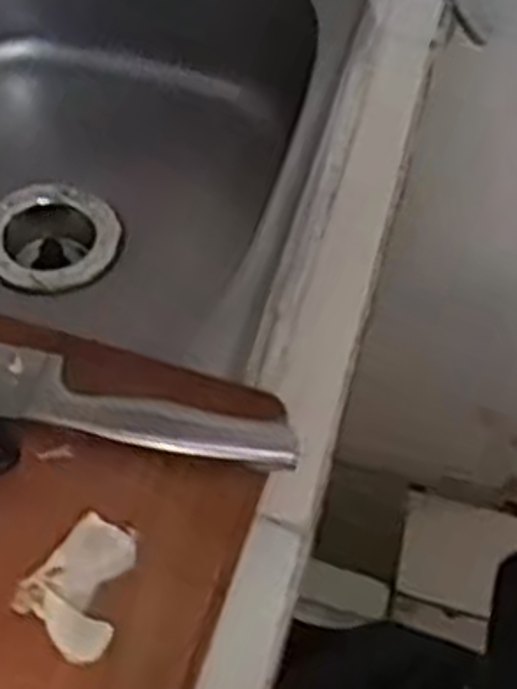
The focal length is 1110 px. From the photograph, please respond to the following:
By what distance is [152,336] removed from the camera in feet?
2.65

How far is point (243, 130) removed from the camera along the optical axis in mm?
906

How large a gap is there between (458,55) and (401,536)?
0.76m

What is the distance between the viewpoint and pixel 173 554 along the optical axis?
1.568 feet

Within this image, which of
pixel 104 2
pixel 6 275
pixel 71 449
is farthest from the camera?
pixel 104 2

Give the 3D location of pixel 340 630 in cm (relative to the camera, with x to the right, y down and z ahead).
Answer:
(5.6, 20.0, 80.6)

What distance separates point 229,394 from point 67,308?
30.5 cm

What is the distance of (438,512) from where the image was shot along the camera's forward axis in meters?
1.58

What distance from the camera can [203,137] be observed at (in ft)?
3.02

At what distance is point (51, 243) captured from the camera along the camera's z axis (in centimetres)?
83.0

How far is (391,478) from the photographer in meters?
1.57

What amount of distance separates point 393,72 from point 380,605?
93.4 centimetres

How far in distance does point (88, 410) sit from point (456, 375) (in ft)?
3.31

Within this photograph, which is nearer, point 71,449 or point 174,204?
point 71,449

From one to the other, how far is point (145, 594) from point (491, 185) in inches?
33.28

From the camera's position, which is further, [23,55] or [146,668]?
[23,55]

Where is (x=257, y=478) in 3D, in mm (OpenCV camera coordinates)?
(-1, 60, 504)

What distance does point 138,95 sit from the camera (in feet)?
3.00

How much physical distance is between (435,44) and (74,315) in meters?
0.32

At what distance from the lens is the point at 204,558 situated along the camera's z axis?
0.48 meters

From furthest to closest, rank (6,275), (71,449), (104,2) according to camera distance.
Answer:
(104,2) → (6,275) → (71,449)

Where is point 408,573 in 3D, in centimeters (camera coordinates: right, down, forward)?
(19.9, 30.6, 154.0)
